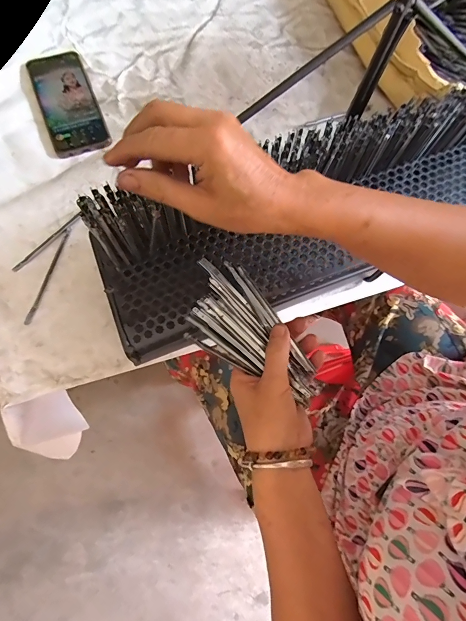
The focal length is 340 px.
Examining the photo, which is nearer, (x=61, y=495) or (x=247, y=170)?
(x=247, y=170)

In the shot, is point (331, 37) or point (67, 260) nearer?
point (67, 260)

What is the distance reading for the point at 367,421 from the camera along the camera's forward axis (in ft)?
1.41

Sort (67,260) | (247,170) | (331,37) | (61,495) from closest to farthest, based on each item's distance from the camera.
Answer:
(247,170) → (67,260) → (331,37) → (61,495)

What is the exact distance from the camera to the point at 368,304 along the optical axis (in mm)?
522

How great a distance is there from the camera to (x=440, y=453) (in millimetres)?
271

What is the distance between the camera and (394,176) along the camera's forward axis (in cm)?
40.0

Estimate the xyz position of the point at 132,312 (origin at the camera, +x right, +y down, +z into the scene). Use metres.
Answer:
(-0.100, 0.002, 0.338)

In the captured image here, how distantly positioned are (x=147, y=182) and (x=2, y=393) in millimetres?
303

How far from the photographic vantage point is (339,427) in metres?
0.45

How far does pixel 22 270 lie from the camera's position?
0.41 metres

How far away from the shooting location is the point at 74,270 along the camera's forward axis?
423 mm

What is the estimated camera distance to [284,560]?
0.856ft

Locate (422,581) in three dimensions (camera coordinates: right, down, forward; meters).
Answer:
(0.113, 0.162, 0.204)

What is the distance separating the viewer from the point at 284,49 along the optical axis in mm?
543

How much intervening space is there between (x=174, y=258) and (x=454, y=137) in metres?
0.36

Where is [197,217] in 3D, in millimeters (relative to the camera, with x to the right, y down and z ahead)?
(-25, -67, 245)

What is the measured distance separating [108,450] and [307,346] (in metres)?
0.80

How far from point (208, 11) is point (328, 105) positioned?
0.26m

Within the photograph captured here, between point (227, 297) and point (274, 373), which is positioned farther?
point (227, 297)

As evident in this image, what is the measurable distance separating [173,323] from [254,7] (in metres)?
0.58

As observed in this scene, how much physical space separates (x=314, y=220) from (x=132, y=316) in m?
0.19

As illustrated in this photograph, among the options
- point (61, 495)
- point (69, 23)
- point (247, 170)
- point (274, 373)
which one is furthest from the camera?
point (61, 495)
